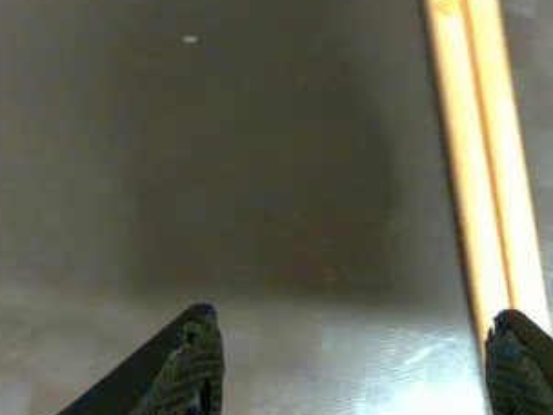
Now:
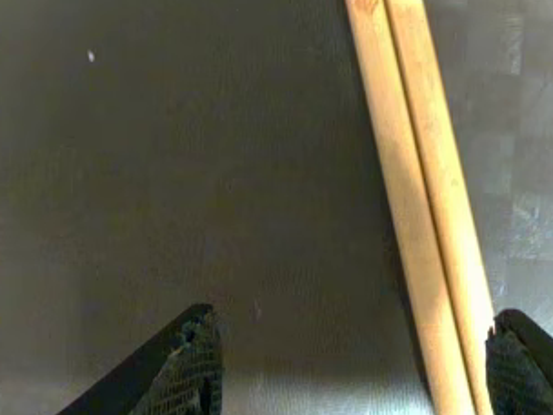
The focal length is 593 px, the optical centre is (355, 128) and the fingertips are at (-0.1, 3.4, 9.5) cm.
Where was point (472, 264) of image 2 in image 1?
[528, 251]
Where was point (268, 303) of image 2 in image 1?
[338, 273]
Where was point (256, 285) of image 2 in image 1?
[331, 256]
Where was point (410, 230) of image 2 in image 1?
[473, 217]
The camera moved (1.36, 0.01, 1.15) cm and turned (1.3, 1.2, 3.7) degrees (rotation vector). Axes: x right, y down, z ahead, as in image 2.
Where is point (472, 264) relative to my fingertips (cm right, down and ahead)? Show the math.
Same point in image 1: (528, 251)
Lens distortion: small
Without the rotation = (528, 251) rotated by (-1.3, -1.2, -3.7) degrees = (523, 253)
Shift in x = 523 − 472 = 51 px
Pixels from centre = 523 − 355 = 168 px
Depth = (focal length × move right − pixels from centre × move ahead) / shift = (593 × 1.36 − 168 × 1.15) / 51 = (806.48 − 193.2) / 51 = 613.28 / 51 = 12.0 cm
Right of the camera = (x − centre x) × depth / focal length = (472 − 355) × 12.0 / 593 = 2.4 cm
Down from the camera = (y − centre y) × depth / focal length = (264 − 128) × 12.0 / 593 = 2.8 cm
Offset = (right, down, depth) − fingertips = (2.4, 2.8, 12.0) − (-0.1, 3.4, 9.5) = (2.5, -0.6, 2.5) cm
Between the fingers? no
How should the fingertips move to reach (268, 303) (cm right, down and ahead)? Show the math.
Same point in image 1: (338, 273)
Lens distortion: small
Without the rotation = (338, 273) rotated by (-1.3, -1.2, -3.7) degrees = (335, 289)
Shift in x = 335 − 268 = 67 px
Pixels from centre = 335 − 355 = -20 px
Depth = (focal length × move right − pixels from centre × move ahead) / shift = (593 × 1.36 − (-20) × 1.15) / 67 = (806.48 − (-23)) / 67 = 829.48 / 67 = 12.4 cm
Right of the camera = (x − centre x) × depth / focal length = (268 − 355) × 12.4 / 593 = -1.8 cm
Down from the camera = (y − centre y) × depth / focal length = (303 − 128) × 12.4 / 593 = 3.7 cm
Offset = (right, down, depth) − fingertips = (-1.8, 3.7, 12.4) − (-0.1, 3.4, 9.5) = (-1.7, 0.3, 2.9) cm
Between the fingers? no
